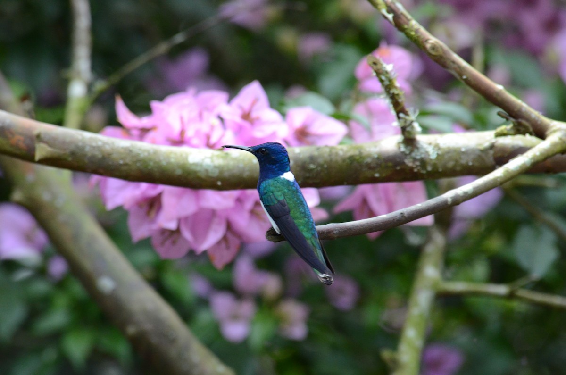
With the hummingbird at pixel (288, 206) set to zero depth, the pink blossom cluster at pixel (209, 131) sits at 14.7 cm.
Relative to the camera, the thin twig at pixel (155, 53) sits at a depth of 82.2 cm.
A straight line from the hummingbird at pixel (288, 206) to the pink blossom cluster at pixel (209, 131) would be 16.4 cm long.
Checking the surface at (104, 162) against the surface at (378, 114), the farther from the camera turns out to be the surface at (378, 114).
